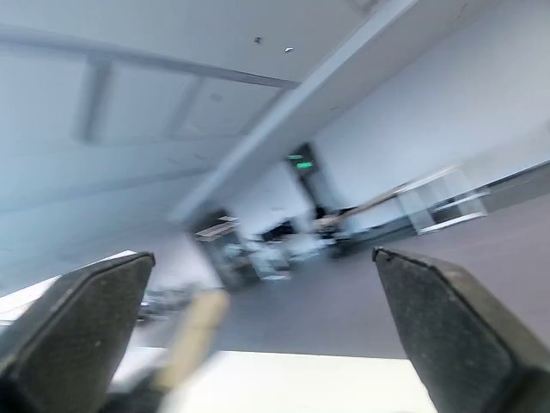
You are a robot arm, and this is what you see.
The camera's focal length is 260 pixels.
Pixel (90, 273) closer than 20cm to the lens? Yes.
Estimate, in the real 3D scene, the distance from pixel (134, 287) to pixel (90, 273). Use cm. 1.4cm.
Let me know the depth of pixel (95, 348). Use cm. 6.5cm.
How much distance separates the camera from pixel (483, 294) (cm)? 6.1cm.
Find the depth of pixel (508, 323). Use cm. 5.4cm.
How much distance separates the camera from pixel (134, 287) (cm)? 8.2cm.
